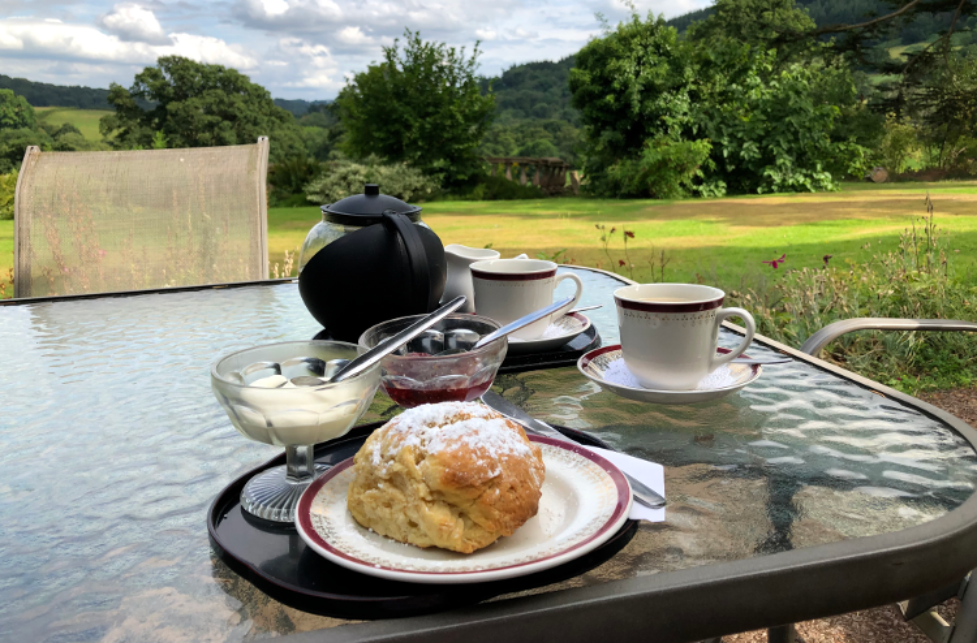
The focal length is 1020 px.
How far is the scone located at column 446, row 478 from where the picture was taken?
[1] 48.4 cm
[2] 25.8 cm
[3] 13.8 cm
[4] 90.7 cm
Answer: 1
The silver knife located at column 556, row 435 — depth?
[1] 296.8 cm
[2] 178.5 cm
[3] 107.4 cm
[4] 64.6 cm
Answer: 4
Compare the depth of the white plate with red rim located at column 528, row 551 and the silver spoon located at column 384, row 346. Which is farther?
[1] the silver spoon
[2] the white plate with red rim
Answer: 1
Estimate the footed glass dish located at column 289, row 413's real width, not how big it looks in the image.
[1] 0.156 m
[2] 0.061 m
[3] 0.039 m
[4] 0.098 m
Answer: 4
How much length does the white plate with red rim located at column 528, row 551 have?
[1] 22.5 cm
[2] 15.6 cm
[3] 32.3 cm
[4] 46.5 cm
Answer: 2
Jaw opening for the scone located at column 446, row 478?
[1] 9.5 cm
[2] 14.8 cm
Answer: 1
